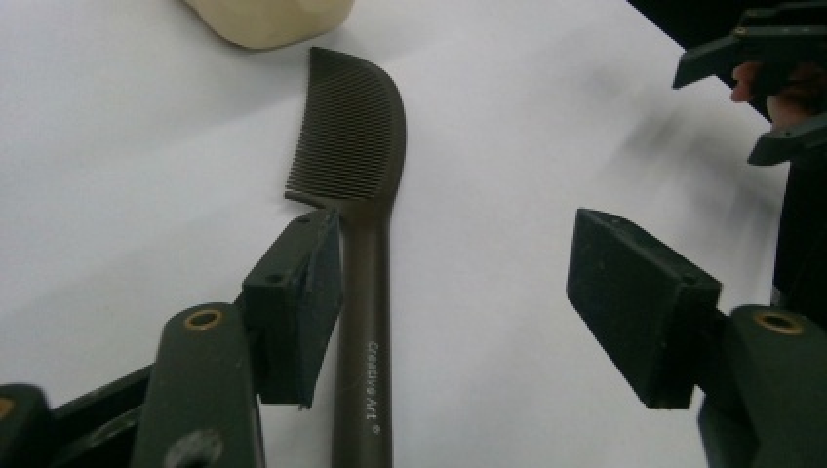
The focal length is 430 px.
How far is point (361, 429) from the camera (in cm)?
13.4
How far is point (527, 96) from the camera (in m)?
0.30
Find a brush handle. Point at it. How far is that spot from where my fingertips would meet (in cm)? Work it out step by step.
Where the fingertips would meet: at (451, 241), depth: about 11.2 cm
Brush handle: at (363, 431), depth: about 13.4 cm
Forward = object depth - fingertip depth = 13.4 - 11.2 = 2.2 cm
Right of the fingertips: about -2.6 cm
Down from the fingertips: about 6.1 cm
Distance = sqrt(forward^2 + right^2 + down^2) = sqrt(2.2^2 + (-2.6)^2 + 6.1^2) = 7.0 cm
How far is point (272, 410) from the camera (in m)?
0.14
